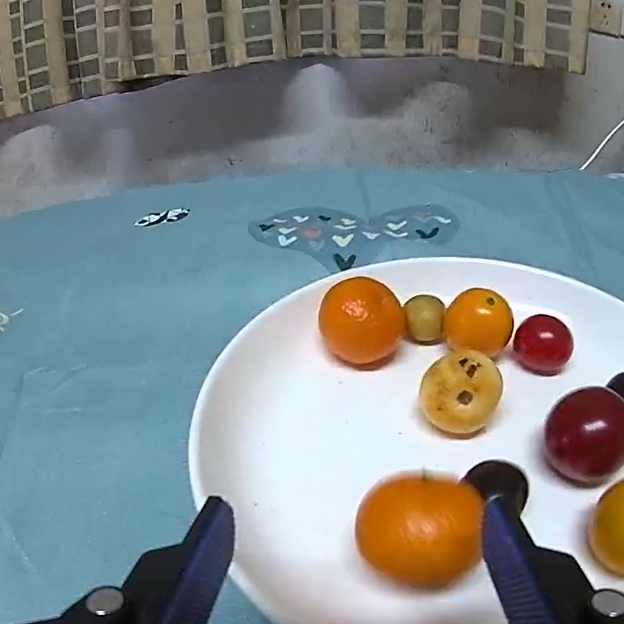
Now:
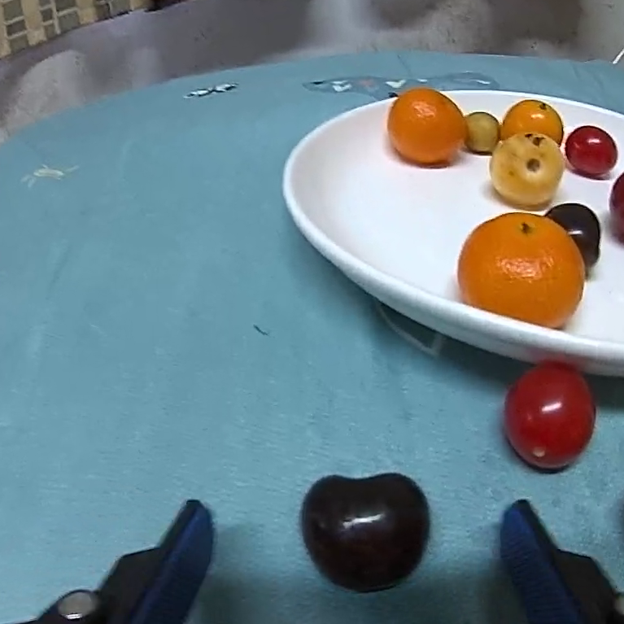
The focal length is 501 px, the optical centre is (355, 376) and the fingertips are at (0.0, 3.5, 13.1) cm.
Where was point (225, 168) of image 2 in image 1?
[161, 340]
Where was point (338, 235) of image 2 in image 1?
[239, 484]
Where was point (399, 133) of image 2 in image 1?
[331, 333]
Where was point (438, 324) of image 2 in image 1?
out of view
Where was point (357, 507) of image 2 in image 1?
out of view
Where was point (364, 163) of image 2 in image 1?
[292, 368]
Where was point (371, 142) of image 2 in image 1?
[302, 340]
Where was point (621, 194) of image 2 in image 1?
[556, 424]
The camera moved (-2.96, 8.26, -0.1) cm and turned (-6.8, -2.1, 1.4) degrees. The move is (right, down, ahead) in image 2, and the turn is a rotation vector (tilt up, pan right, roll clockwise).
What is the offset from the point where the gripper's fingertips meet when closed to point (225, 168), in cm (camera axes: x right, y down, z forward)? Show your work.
In image 1: (161, 340)
Lens distortion: too large to triangulate
Depth by eye ≈ 28.2 cm
Right of the camera ≈ -8.0 cm
Down from the camera ≈ -12.7 cm
Offset = (right, down, depth) - fingertips = (-8.0, -12.7, 28.2) - (0.0, 3.5, 13.1) = (-8.0, -16.2, 15.1) cm
Between the fingers? no
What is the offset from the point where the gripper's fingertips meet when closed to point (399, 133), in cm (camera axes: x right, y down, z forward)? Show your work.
In image 1: (331, 333)
Lens distortion: too large to triangulate
Depth by eye ≈ 25.3 cm
Right of the camera ≈ 2.5 cm
Down from the camera ≈ -13.4 cm
Offset = (right, down, depth) - fingertips = (2.5, -13.4, 25.3) - (0.0, 3.5, 13.1) = (2.5, -16.9, 12.2) cm
Between the fingers? no
